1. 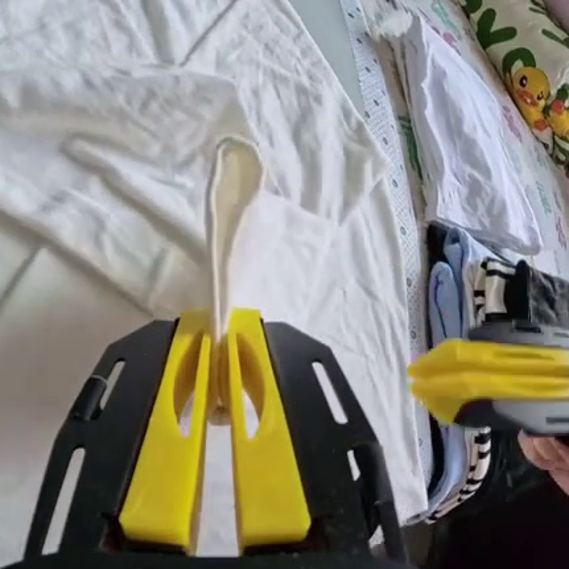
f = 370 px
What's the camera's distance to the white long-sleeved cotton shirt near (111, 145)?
24.8 cm
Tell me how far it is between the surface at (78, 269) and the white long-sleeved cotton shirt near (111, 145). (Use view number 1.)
10.0 cm
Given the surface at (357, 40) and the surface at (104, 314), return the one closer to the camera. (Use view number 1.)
The surface at (104, 314)
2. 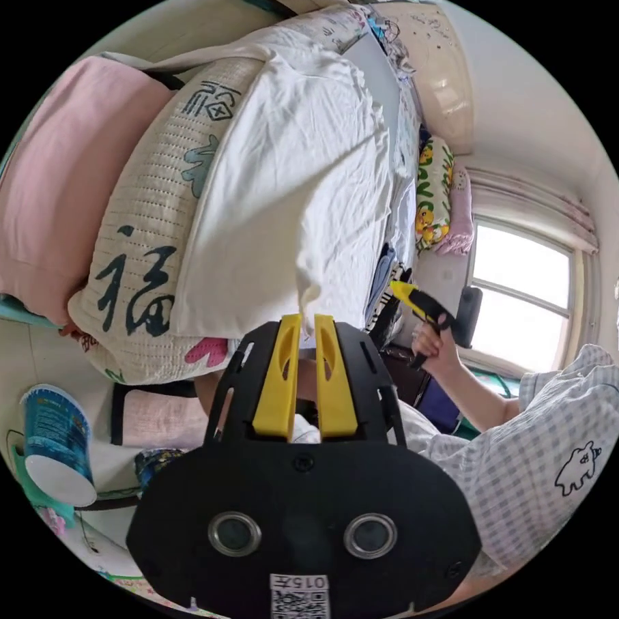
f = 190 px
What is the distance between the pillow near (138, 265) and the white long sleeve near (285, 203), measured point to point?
18.0 cm
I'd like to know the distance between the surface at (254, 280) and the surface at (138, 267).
12.3 cm
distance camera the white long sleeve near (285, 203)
22.2 cm
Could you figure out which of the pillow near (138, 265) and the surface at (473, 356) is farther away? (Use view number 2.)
The surface at (473, 356)
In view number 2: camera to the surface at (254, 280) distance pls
21.3 cm
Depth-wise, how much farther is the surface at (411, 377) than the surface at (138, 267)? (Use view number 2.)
102.4 cm
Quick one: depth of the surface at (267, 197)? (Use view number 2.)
19.7 cm
